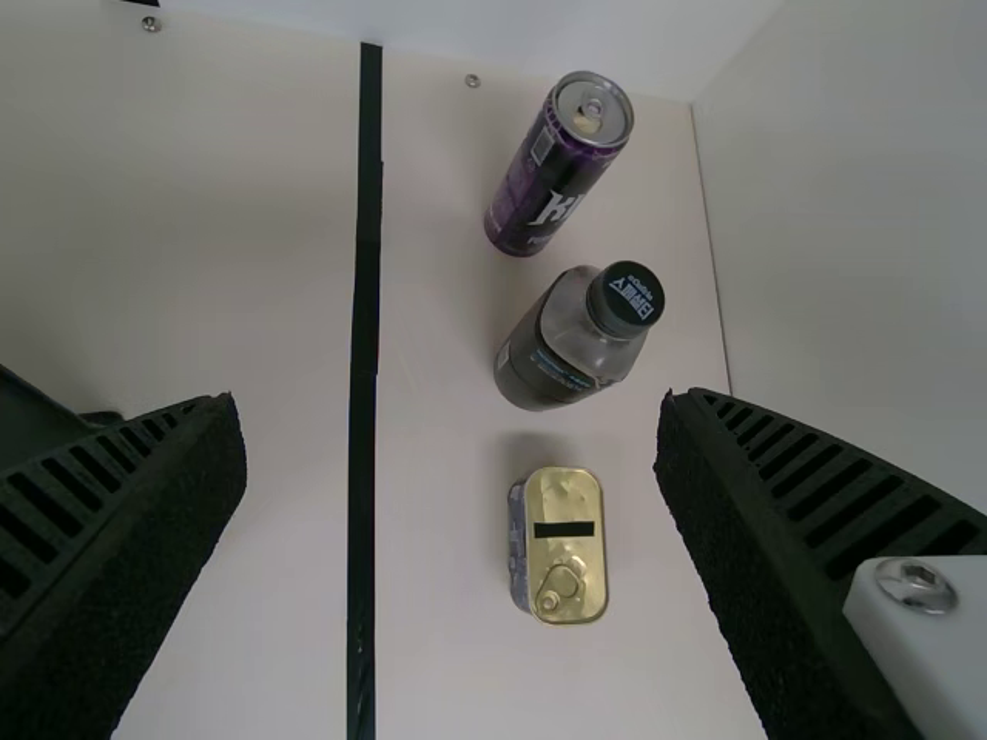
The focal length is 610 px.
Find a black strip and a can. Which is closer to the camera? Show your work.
Black strip: pixel (366, 309), depth ≈ 45.2 cm
Can: pixel (548, 179), depth ≈ 39.8 cm
Compare the depths: 39.8 < 45.2
Closer: can
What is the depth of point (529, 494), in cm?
40.4
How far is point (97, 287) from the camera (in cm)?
40.3
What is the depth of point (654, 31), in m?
0.516
